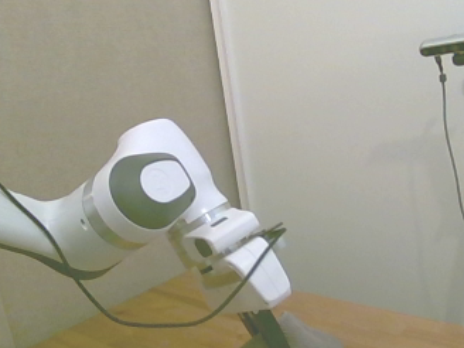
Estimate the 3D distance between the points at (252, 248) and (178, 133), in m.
0.172
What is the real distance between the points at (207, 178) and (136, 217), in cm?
13.0
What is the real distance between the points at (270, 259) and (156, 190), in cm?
14.4
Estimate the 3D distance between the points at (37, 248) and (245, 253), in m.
0.224
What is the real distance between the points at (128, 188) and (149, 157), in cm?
4.6
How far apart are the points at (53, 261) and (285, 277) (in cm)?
25.9
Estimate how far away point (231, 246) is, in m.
0.616
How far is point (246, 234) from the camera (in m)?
0.620
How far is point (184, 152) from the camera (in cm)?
65.8
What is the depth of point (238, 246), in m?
0.611
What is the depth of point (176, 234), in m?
0.656
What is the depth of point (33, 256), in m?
0.613
